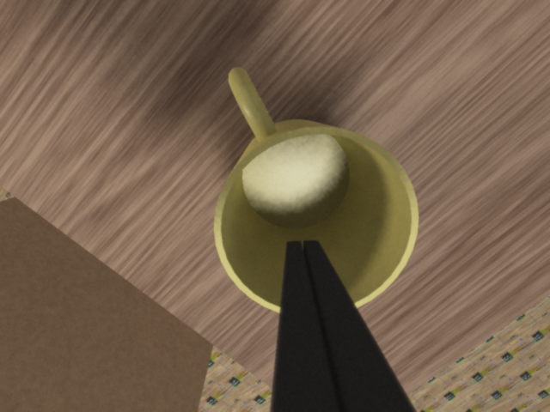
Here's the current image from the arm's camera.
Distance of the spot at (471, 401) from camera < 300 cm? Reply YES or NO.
YES

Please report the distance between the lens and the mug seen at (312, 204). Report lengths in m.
Roughly 0.244 m

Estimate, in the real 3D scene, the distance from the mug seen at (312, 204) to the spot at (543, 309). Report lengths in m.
Roughly 1.607 m

